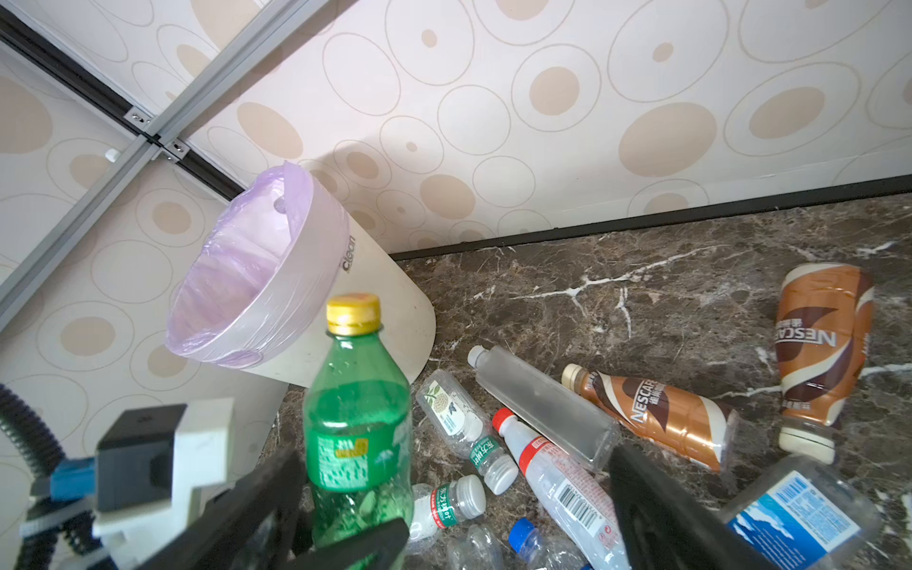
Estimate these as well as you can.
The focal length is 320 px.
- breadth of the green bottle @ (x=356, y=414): 58 mm
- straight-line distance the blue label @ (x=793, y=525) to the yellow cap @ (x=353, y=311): 354 mm
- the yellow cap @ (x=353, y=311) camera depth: 174 mm
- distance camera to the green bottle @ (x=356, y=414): 168 mm
